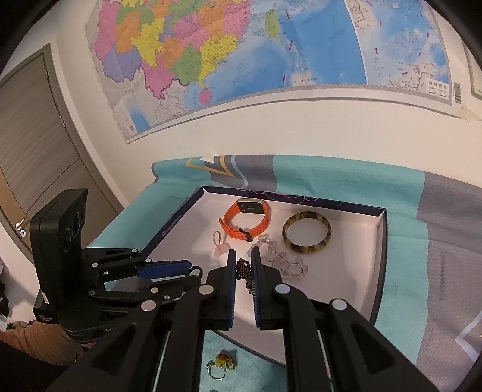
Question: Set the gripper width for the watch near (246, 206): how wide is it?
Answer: 0.068 m.

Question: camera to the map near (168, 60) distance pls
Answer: 0.266 m.

